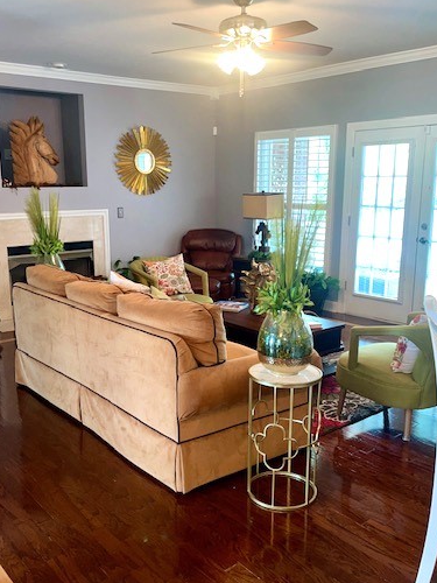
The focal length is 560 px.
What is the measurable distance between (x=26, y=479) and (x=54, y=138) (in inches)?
191

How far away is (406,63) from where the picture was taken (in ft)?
18.3

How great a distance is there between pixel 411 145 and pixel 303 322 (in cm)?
382

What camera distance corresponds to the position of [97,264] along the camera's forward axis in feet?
21.9

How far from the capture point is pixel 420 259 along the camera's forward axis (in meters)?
5.77

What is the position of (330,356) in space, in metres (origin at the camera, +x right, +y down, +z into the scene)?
(0.98, 0.57, 4.90)

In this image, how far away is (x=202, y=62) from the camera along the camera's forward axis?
5.76 m

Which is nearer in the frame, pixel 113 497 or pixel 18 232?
pixel 113 497

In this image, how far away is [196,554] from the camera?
2280 mm

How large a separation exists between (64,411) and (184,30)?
318 centimetres

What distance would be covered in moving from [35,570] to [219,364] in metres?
1.19

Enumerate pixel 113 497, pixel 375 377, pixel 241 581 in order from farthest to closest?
pixel 375 377, pixel 113 497, pixel 241 581

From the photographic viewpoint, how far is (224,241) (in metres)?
7.17

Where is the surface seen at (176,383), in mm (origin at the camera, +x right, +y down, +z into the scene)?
(-193, 421, 2550)

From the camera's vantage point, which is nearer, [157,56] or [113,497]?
[113,497]

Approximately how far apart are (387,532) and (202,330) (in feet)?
3.98

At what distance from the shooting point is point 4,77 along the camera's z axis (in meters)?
5.75

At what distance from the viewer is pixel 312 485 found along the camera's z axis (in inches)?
110

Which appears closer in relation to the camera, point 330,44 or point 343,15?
point 343,15

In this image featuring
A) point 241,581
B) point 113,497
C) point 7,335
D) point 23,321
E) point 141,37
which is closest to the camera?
point 241,581

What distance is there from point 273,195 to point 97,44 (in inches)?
82.0

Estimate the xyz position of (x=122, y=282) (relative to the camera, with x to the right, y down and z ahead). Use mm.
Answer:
(-671, -61, 3897)

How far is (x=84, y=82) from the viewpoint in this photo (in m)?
6.32
